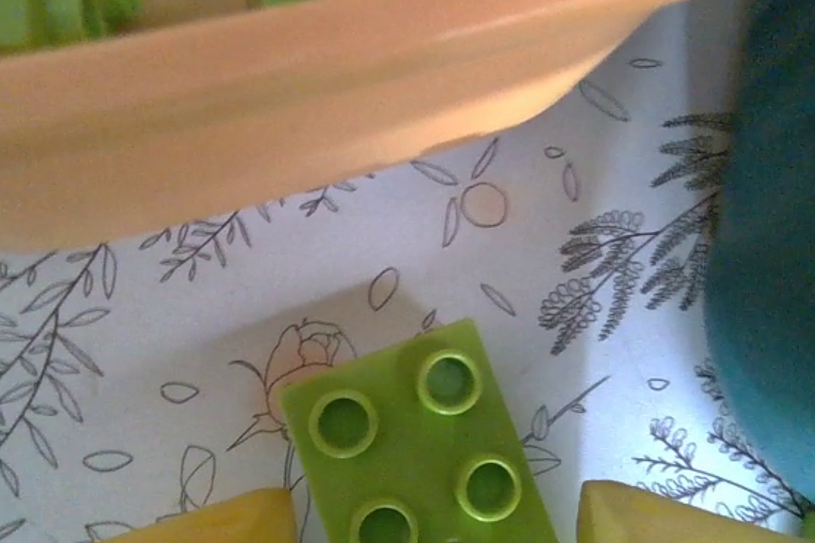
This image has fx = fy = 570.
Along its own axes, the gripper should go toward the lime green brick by 0.1 centimetres to the right and 1.0 centimetres up.
